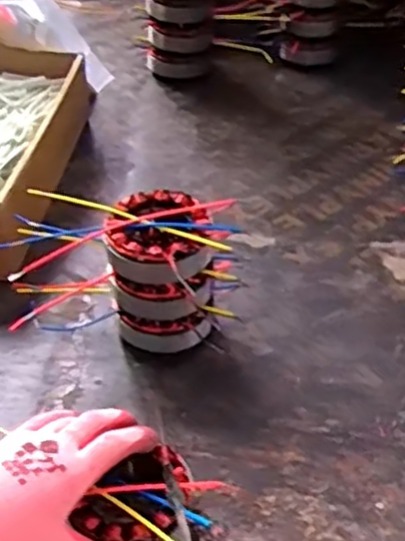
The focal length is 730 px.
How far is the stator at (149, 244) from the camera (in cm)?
59.4
